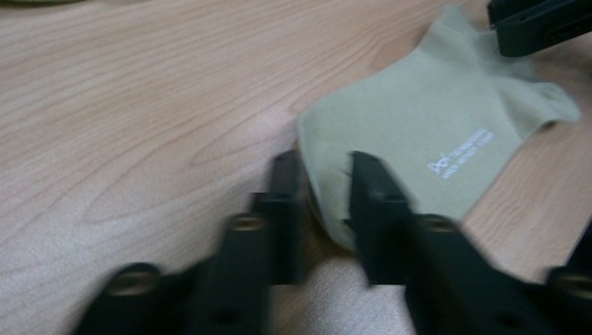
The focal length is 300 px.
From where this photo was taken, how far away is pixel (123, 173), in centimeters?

10.9 centimeters

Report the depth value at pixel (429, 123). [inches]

5.7 inches

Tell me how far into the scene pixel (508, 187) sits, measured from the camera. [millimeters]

143 millimeters

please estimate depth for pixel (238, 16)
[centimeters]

16.3 centimeters

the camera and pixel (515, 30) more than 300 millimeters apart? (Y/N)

N

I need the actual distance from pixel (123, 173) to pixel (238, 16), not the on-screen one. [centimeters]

10.4 centimeters

